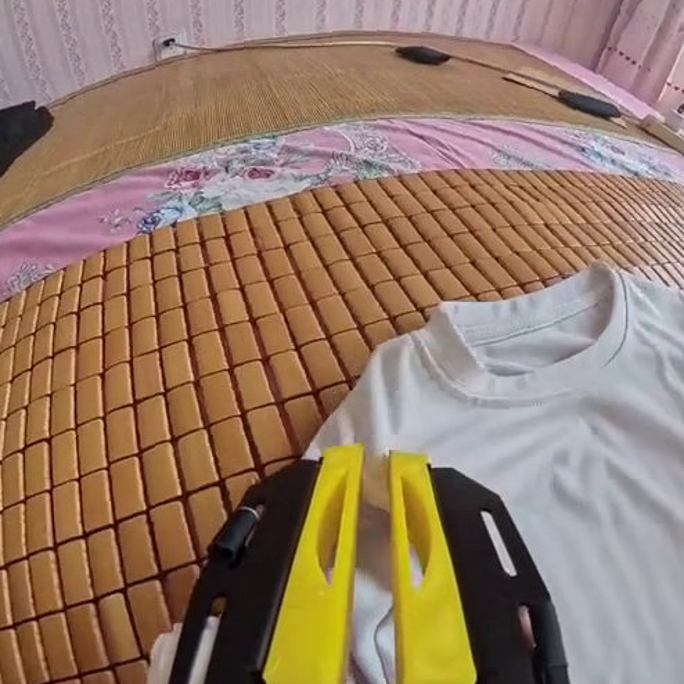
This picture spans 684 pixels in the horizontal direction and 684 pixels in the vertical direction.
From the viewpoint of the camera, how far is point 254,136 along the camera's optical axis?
0.521m

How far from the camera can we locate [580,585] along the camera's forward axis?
0.165 metres

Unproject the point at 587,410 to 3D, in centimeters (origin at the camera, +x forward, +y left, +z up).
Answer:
(23.7, -17.3, -4.0)

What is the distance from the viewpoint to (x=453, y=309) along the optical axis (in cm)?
27.1

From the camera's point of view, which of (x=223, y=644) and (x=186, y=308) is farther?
(x=186, y=308)

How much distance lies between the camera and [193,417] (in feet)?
0.774

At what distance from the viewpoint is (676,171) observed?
1.960ft

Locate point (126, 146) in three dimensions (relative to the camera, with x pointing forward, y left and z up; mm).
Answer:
(551, 341, 331)

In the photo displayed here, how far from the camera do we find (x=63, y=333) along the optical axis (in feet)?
0.954

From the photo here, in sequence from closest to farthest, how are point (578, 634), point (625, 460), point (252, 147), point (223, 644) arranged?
point (223, 644) → point (578, 634) → point (625, 460) → point (252, 147)

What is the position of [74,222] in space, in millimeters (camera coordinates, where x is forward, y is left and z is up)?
(412, 320, 163)

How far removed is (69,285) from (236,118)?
395mm

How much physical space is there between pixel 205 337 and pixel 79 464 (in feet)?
0.408

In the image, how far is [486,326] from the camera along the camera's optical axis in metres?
0.271

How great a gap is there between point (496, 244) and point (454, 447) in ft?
0.723

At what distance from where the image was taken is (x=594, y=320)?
28.1cm

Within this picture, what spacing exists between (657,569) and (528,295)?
0.223 metres

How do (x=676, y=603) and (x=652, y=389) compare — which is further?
(x=652, y=389)

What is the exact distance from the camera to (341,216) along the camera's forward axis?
373mm

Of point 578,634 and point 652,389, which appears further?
point 652,389

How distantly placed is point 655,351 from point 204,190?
0.478 metres

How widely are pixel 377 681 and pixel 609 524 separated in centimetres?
17.2

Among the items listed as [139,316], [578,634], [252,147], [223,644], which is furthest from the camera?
[252,147]
